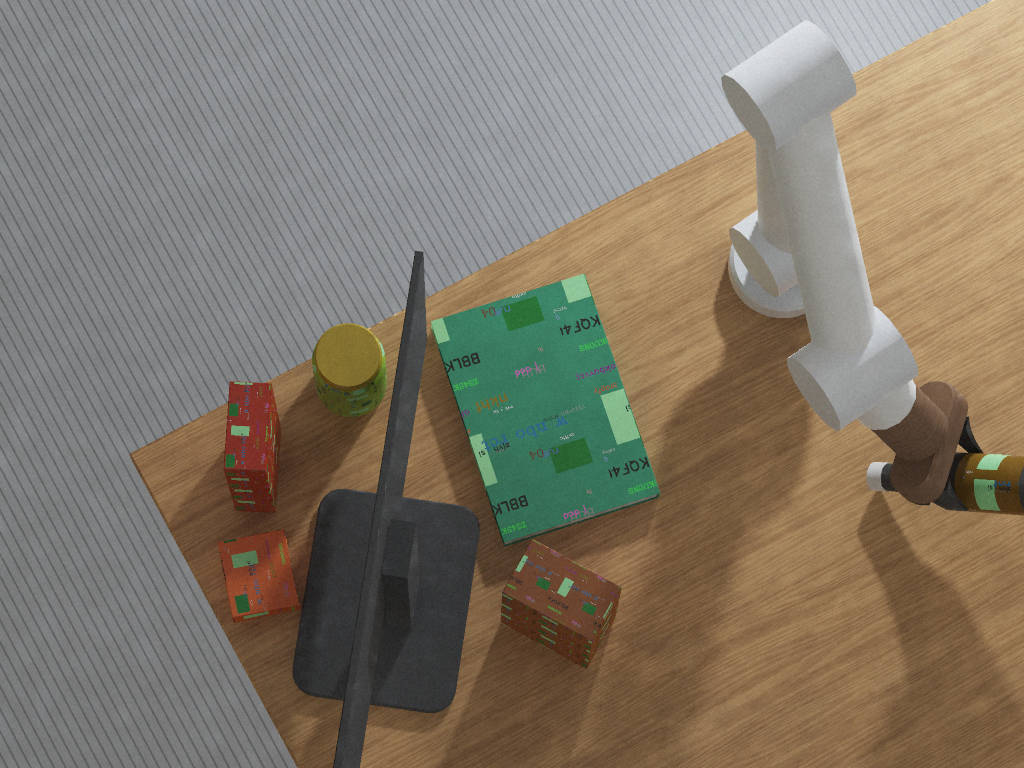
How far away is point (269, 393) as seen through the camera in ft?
11.726

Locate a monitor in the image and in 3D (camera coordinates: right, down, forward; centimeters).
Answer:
(397, 577), at (-11.0, 18.6, 344.8)

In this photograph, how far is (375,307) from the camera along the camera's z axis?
455.2cm

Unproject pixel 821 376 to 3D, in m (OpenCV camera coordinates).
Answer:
(0.297, -0.007, 3.445)

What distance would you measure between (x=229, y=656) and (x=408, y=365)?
1.114m

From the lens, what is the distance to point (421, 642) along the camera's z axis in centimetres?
370.1

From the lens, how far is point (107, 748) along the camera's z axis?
4.408 m

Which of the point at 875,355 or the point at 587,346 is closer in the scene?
the point at 875,355

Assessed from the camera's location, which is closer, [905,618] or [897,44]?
[905,618]

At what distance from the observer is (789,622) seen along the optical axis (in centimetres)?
372.1

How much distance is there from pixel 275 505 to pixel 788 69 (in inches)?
30.02

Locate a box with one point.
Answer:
(559, 604)

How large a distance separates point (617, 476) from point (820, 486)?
0.215 metres

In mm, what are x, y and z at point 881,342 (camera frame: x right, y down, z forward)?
(356, -40, 3454)

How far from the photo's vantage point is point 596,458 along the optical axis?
3739mm

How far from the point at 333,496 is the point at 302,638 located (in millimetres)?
153

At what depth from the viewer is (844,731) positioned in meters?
3.694

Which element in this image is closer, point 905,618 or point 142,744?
point 905,618

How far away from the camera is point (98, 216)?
4577 mm
